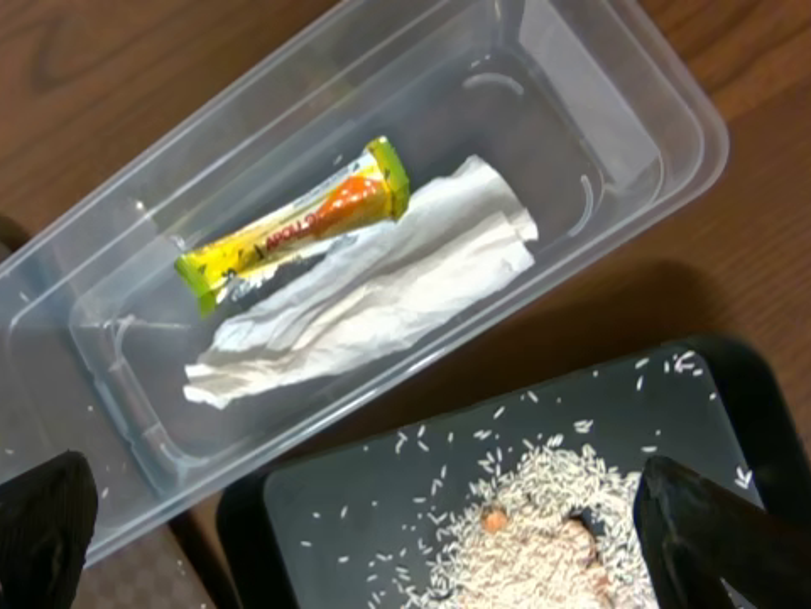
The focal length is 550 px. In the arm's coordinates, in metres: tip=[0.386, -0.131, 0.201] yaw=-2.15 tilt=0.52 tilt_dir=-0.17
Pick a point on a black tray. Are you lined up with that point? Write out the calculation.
Black tray: at (707, 415)
Where the gripper would land: (445, 382)
Offset right in the picture ≈ 0.128 m
Offset up in the picture ≈ -0.012 m
Picture right, in the arm's axes = (cos(yaw), sin(yaw)) = (cos(-2.15), sin(-2.15)) = (-0.547, -0.837)
Picture up, in the arm's axes = (-sin(yaw), cos(yaw)) = (0.837, -0.547)
Move = offset right × picture right + offset up × picture up = 0.128 × (-0.547, -0.837) + (-0.012) × (0.837, -0.547) = (-0.080, -0.101) m
Target = tip + move = (0.386, -0.131) + (-0.080, -0.101) = (0.306, -0.232) m
Length of the move = √((-0.080)² + (-0.101)²) = 0.129 m
Lined up (within 0.02 m)? 0.129 ≥ 0.02, so no
